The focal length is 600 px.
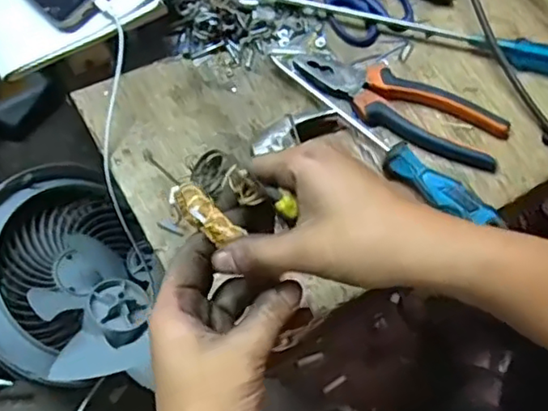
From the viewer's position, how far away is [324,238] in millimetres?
296

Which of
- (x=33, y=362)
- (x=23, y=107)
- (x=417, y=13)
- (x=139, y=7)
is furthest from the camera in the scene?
(x=23, y=107)

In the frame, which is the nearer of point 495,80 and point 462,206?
point 462,206

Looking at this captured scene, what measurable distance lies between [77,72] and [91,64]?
1.5 centimetres

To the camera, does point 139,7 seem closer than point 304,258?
No

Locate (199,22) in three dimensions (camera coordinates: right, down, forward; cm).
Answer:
(-6.6, -16.2, 53.8)

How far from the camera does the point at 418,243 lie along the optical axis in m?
0.287

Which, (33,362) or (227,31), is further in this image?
(33,362)

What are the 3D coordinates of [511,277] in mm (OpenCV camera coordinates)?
(112, 34, 282)

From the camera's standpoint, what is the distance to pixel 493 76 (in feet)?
1.734

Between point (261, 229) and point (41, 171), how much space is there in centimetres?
45.1

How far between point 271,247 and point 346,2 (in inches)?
13.18

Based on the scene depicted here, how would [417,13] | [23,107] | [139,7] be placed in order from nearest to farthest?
1. [139,7]
2. [417,13]
3. [23,107]

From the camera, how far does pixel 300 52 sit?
547mm

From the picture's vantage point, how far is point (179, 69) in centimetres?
55.2

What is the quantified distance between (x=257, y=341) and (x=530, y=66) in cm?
38.4

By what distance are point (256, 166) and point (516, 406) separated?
353mm

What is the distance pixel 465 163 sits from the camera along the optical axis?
0.503 m

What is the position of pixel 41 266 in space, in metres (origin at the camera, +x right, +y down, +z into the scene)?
(-0.265, 0.070, 0.703)

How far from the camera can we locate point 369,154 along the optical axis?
509 millimetres

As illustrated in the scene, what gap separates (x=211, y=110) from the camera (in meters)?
0.537

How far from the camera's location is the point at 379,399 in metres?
0.747

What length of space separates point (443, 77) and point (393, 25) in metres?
0.066
